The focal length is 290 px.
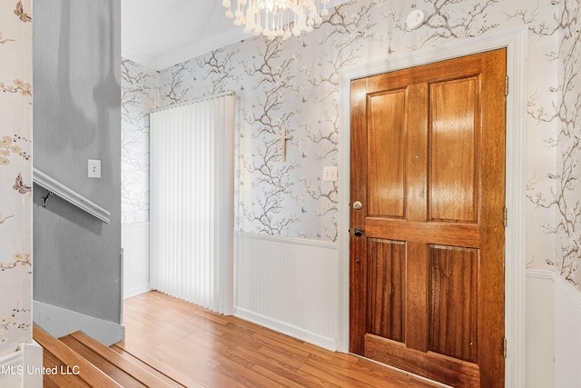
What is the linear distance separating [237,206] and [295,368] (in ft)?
4.82

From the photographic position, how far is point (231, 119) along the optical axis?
9.02 feet

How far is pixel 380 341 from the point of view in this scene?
2039 mm

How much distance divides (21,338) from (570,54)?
2455mm

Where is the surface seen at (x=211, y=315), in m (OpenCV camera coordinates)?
(-0.76, 1.17, 2.79)

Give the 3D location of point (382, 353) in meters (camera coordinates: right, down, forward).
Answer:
(0.64, 1.11, 2.03)

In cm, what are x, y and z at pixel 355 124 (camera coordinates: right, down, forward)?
(47, -51, 212)

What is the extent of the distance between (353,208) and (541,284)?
3.70 feet

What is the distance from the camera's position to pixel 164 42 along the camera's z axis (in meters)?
3.04

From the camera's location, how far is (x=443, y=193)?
184 centimetres

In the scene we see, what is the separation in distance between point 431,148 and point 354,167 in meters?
0.52

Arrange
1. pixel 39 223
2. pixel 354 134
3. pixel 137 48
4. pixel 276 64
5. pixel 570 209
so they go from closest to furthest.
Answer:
1. pixel 570 209
2. pixel 39 223
3. pixel 354 134
4. pixel 276 64
5. pixel 137 48

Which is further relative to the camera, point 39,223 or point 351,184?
point 351,184

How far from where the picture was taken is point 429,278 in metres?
1.88

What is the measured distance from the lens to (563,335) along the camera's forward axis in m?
1.36

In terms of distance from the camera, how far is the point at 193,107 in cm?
305

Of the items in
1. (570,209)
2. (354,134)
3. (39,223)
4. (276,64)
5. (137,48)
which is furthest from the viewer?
(137,48)

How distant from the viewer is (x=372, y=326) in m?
2.08

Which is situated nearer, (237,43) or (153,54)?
(237,43)

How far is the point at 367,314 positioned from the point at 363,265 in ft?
1.16

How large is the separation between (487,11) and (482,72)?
35 centimetres

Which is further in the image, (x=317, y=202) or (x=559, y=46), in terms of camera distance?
(x=317, y=202)

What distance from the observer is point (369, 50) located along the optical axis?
207 cm
